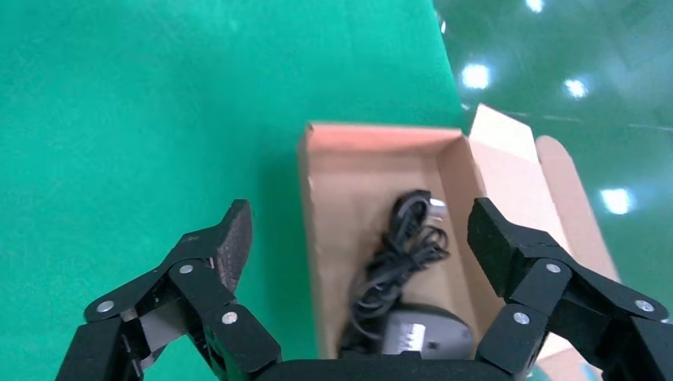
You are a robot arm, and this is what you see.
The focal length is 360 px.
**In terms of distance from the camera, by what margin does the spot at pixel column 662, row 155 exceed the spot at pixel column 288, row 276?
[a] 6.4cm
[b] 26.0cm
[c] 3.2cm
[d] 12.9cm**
b

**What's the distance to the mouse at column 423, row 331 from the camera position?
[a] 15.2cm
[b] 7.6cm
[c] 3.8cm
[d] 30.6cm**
d

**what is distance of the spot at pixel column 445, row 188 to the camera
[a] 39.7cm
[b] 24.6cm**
a

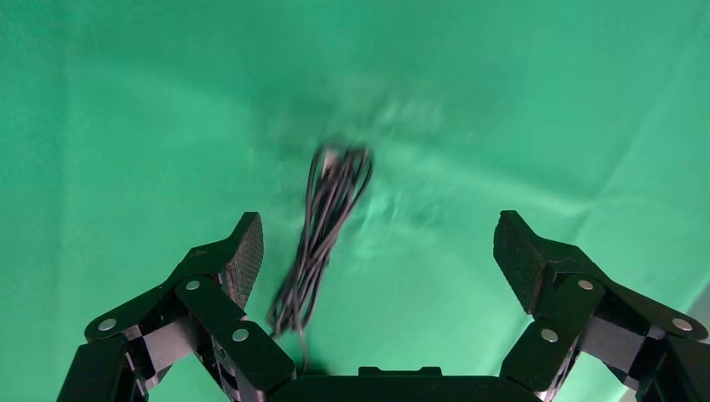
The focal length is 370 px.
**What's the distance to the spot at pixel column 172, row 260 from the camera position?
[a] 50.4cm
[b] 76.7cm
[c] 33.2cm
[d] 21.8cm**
d

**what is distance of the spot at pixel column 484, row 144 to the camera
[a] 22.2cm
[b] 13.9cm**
a

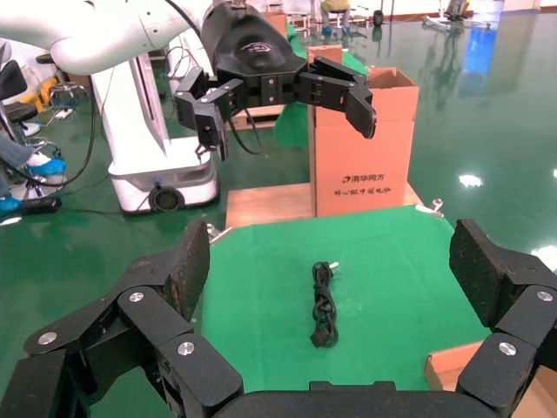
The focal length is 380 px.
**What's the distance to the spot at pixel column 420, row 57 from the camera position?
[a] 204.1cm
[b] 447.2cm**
b

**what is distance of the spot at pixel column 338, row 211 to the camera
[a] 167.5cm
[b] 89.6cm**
a

